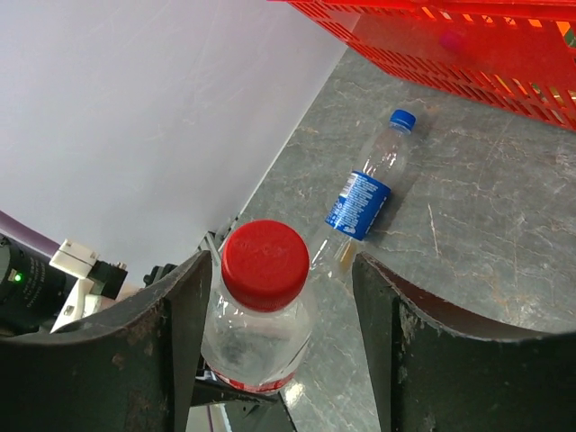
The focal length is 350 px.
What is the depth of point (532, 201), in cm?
33.8
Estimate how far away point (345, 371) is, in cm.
43.3
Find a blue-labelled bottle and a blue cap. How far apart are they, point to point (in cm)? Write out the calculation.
Blue-labelled bottle: pixel (360, 202), depth ≈ 43.4 cm
Blue cap: pixel (404, 120), depth ≈ 43.9 cm
Gap in the image plane ≈ 11.8 cm
Depth gap = 43.9 - 43.4 = 0.5 cm
Total distance = √(gap in the image plane² + depth gap²) = √(11.8² + 0.5²) = 11.8 cm
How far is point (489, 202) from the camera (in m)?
0.368
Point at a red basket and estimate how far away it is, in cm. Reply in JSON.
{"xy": [468, 54], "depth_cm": 28.2}
